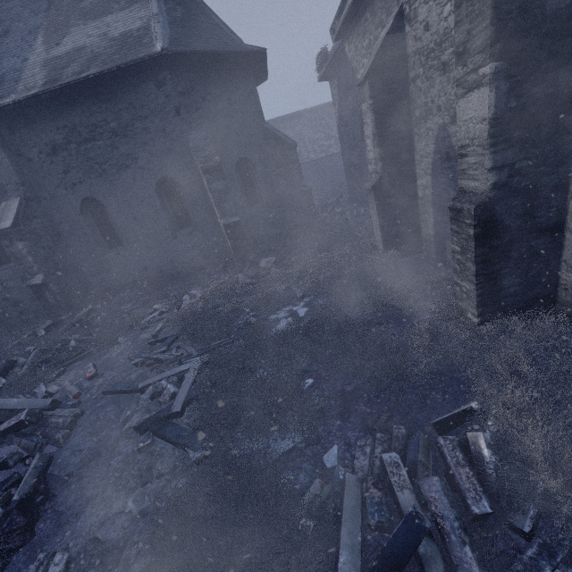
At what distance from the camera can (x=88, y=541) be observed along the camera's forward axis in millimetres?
3455

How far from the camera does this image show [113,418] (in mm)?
5363

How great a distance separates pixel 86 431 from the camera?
5.26 metres

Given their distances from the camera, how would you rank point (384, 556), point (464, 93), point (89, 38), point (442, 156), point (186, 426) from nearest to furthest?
point (384, 556)
point (464, 93)
point (186, 426)
point (442, 156)
point (89, 38)

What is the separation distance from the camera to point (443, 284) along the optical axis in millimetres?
6109

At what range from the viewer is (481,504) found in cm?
254

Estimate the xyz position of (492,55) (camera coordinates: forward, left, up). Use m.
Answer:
(3.13, -2.27, 2.52)

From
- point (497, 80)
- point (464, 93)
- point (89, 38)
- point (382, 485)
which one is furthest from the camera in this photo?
point (89, 38)

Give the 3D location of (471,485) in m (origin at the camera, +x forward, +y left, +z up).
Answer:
(2.68, -1.74, -1.87)

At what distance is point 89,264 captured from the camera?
1119cm

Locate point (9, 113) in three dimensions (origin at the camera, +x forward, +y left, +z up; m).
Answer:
(9.16, 8.86, 5.51)

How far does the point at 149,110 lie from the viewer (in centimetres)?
932

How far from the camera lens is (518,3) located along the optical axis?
2.96 metres

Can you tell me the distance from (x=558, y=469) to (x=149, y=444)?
5038mm

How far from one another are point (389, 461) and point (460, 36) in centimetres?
495

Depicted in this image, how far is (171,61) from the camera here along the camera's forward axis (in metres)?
8.96

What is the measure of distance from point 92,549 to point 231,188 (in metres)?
10.2

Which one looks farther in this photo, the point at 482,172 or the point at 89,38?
the point at 89,38

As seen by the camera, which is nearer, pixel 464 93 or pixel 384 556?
pixel 384 556

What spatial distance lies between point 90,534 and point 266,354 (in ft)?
10.9

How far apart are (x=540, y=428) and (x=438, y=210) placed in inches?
214

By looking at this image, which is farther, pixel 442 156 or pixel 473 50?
pixel 442 156

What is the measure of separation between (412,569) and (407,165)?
26.1 ft
